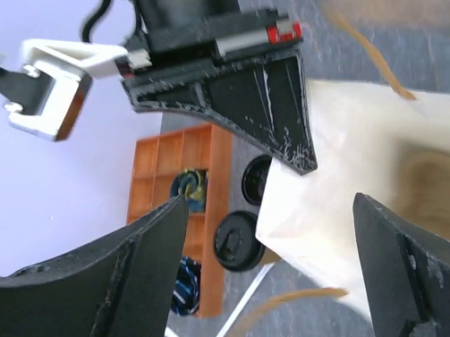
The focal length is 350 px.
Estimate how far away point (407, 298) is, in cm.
9.0
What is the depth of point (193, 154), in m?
0.717
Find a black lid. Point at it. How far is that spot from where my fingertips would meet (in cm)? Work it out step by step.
Where the fingertips would meet: pixel (269, 204), depth ~ 14.9 cm
Black lid: pixel (239, 252), depth ~ 47.9 cm
Forward = object depth - fingertip depth = 47.9 - 14.9 = 33.0 cm
Right of the fingertips ~ -4.5 cm
Down from the fingertips ~ 10.7 cm
Distance = sqrt(forward**2 + right**2 + down**2) = sqrt(33.0**2 + (-4.5)**2 + 10.7**2) = 35.0 cm
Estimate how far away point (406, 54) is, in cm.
50.2
